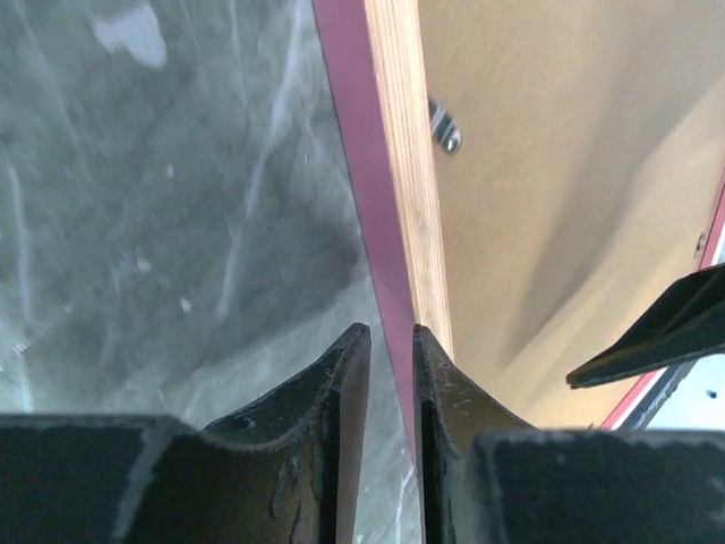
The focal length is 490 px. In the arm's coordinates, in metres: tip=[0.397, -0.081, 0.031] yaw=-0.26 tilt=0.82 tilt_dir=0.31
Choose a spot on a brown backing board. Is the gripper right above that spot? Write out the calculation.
Brown backing board: pixel (593, 91)
Spot straight below the gripper: (348, 304)
Error right in the image ≈ 0.126 m
Error up in the image ≈ 0.058 m
Image right, in the arm's axes = (cos(yaw), sin(yaw)) = (cos(-0.26), sin(-0.26)) = (0.966, -0.257)
Image up, in the arm's axes = (-sin(yaw), cos(yaw)) = (0.257, 0.966)
Move = error right × image right + error up × image up = 0.126 × (0.966, -0.257) + 0.058 × (0.257, 0.966) = (0.137, 0.024) m
Goal = tip + move = (0.397, -0.081) + (0.137, 0.024) = (0.534, -0.057) m
Length of the move = √(0.137² + 0.024²) = 0.139 m
Lined up (within 0.02 m)? 0.139 ≥ 0.02, so no
